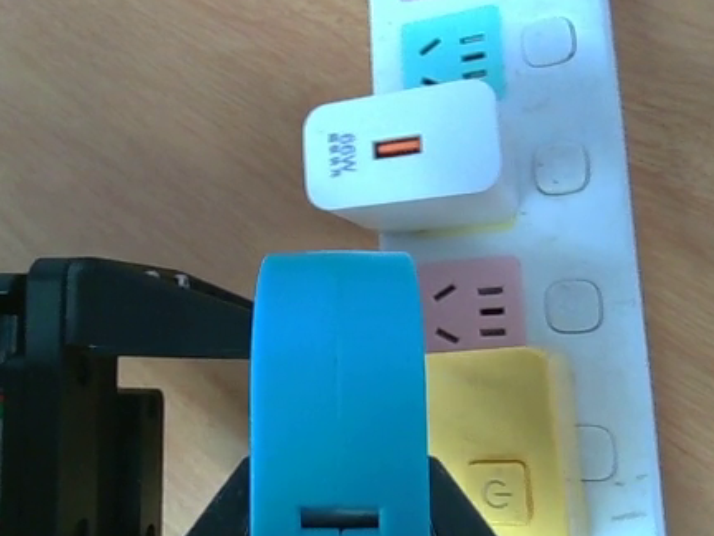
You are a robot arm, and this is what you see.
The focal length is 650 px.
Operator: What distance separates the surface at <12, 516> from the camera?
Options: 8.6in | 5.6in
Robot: 5.6in
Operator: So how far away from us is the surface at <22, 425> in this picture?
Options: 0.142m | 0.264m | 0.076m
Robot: 0.142m
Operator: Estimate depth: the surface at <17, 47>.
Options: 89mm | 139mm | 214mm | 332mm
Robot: 332mm
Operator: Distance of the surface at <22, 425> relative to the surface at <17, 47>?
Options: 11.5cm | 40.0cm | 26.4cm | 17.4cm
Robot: 26.4cm
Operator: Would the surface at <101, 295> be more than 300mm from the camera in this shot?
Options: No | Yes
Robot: No
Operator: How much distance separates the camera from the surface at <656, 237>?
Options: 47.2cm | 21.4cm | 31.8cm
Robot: 21.4cm
